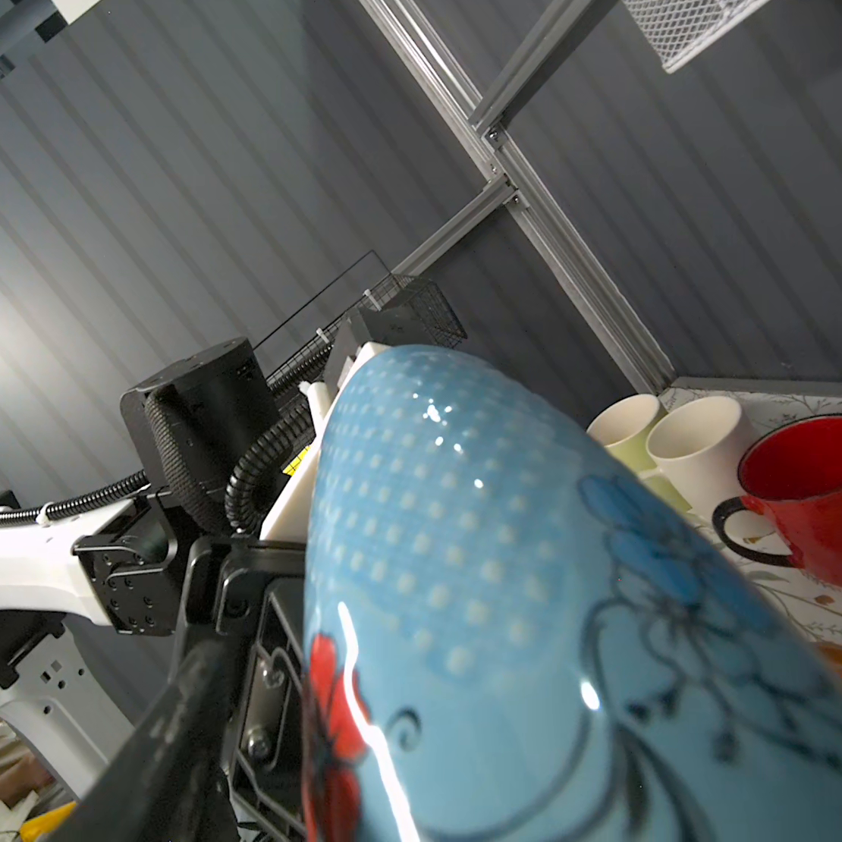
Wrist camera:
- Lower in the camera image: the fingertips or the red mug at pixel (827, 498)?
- The fingertips.
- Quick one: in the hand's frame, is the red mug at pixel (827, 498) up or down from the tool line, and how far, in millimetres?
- 132 mm down.
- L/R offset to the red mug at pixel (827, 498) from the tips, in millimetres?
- 320 mm right.
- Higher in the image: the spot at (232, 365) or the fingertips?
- The spot at (232, 365).
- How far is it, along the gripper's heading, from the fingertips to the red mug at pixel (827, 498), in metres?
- 0.200 m.
